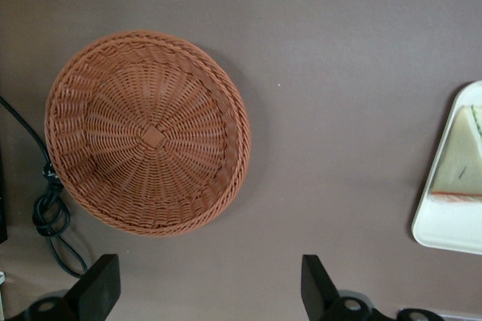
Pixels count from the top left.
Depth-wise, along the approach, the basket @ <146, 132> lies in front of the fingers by 31.6 cm.
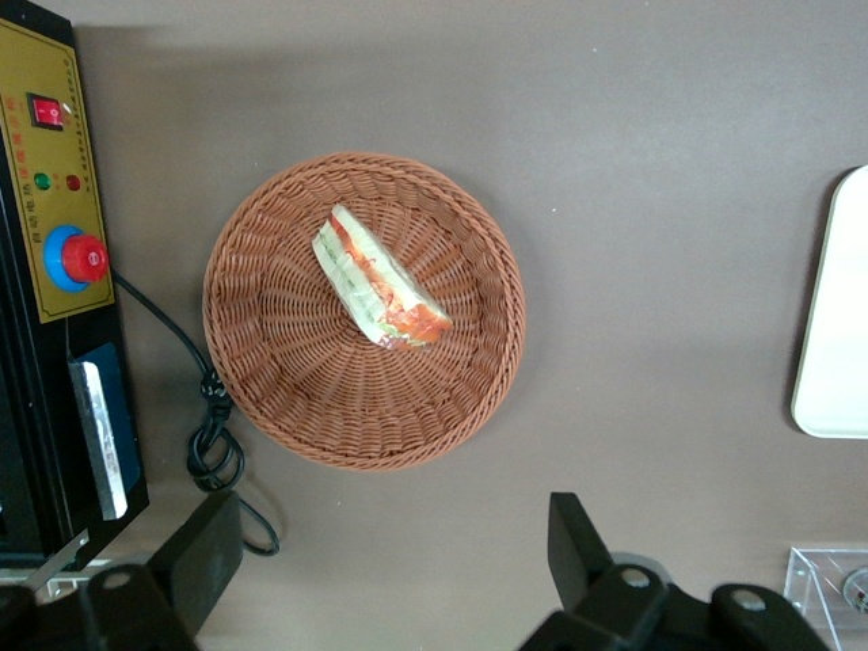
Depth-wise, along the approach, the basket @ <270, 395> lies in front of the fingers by 34.8 cm.
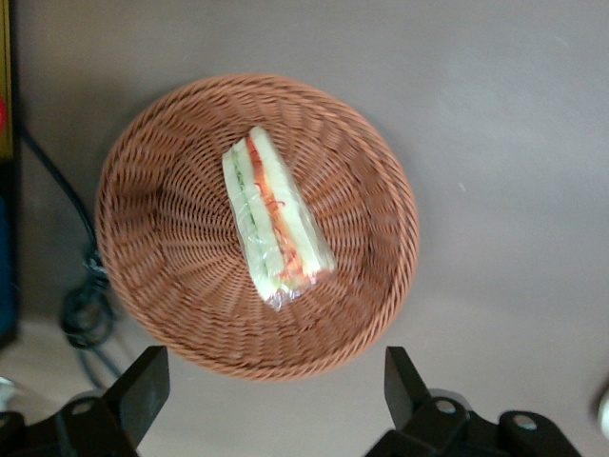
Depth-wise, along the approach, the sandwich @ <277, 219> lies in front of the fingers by 12.0 cm.
